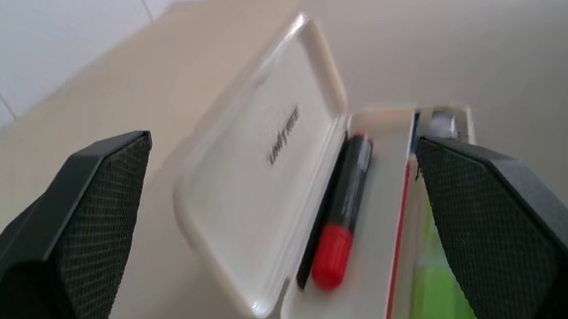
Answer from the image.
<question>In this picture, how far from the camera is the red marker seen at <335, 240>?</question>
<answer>~210 millimeters</answer>
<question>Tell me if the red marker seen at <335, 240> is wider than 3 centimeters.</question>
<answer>no</answer>
